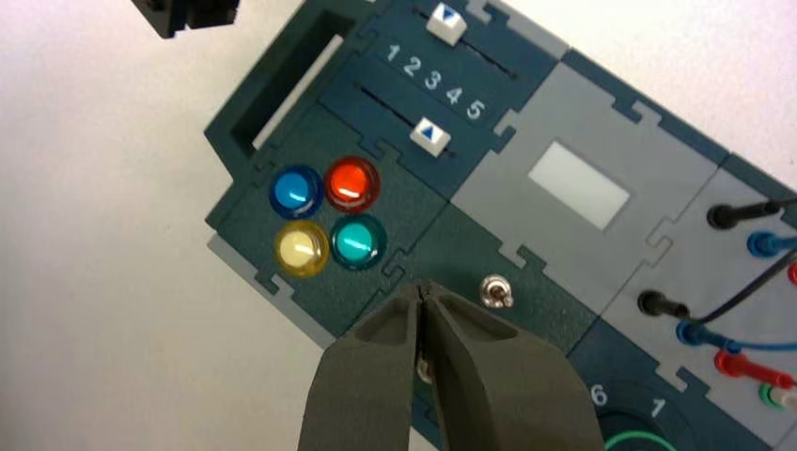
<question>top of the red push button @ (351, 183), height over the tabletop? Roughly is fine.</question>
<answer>About 9 centimetres</answer>
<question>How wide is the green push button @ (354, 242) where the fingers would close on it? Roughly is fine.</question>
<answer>About 2 centimetres</answer>
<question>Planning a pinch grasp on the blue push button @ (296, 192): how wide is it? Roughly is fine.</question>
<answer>About 3 centimetres</answer>
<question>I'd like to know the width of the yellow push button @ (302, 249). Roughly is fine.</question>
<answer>About 3 centimetres</answer>
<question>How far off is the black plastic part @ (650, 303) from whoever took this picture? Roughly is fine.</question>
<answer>About 20 centimetres</answer>
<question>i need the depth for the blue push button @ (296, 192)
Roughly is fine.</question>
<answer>About 23 centimetres</answer>
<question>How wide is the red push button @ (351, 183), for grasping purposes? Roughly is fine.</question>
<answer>About 3 centimetres</answer>
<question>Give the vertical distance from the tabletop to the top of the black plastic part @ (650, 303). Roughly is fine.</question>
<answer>About 12 centimetres</answer>
